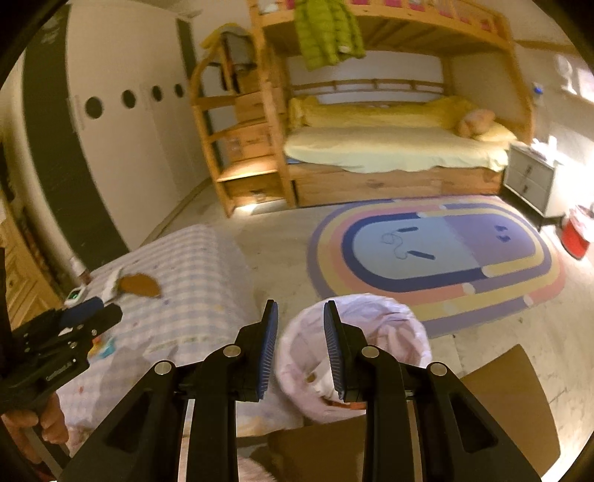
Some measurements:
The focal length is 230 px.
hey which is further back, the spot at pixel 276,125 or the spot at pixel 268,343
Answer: The spot at pixel 276,125.
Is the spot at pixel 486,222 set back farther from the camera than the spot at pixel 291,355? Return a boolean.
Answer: True
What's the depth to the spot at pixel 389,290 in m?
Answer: ~0.782 meters.
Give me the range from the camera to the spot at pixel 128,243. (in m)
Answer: ~1.209 meters.
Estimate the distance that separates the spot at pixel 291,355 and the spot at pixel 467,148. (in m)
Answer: ~1.533 meters.
